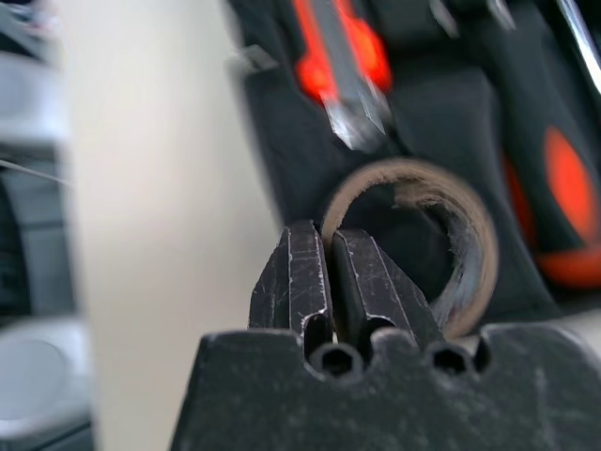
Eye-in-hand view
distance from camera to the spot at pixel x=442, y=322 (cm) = 10.5
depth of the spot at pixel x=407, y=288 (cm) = 7.1
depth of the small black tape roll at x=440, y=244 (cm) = 11.6
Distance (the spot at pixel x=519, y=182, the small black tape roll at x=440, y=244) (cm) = 3.7
